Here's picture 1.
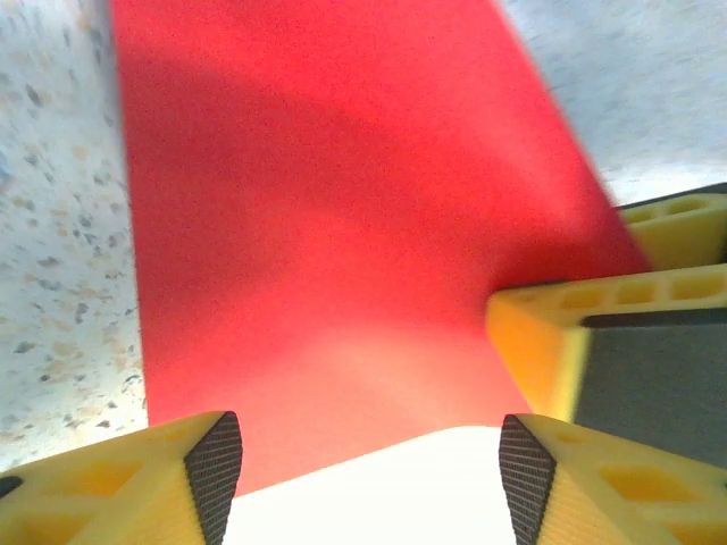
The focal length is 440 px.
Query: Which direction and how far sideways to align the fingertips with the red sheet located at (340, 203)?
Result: Left: 0.009 m
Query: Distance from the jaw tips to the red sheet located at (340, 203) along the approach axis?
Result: 0.060 m
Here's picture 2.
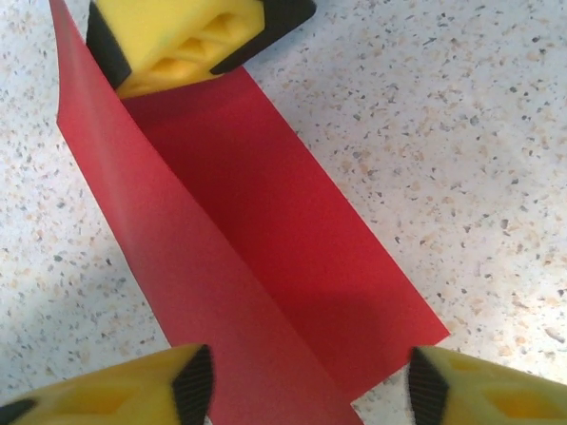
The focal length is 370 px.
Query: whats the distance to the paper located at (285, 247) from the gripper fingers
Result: 0.063 m
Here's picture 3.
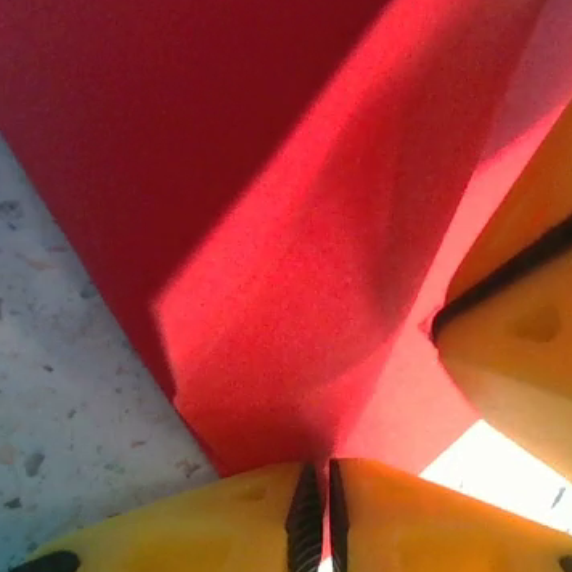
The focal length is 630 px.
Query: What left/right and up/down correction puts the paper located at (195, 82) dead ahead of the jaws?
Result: Left: 0.015 m, up: 0.057 m
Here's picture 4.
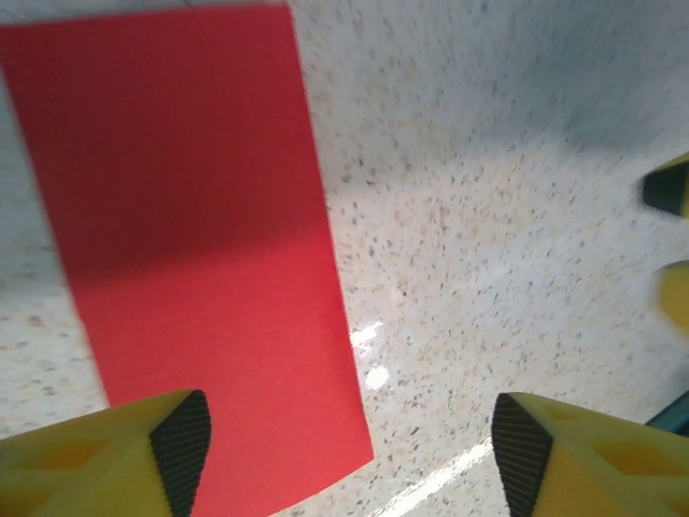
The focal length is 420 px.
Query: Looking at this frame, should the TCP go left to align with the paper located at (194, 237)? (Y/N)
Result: Y
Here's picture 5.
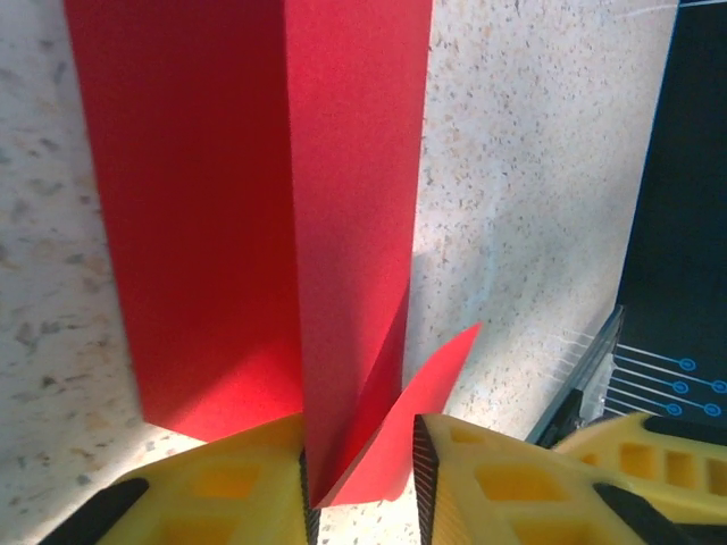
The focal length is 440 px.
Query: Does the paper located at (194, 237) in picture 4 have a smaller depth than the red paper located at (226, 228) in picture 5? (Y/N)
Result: N
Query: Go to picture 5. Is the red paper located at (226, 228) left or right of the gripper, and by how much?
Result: Left: 0.023 m
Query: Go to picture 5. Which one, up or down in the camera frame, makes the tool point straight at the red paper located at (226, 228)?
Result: Up
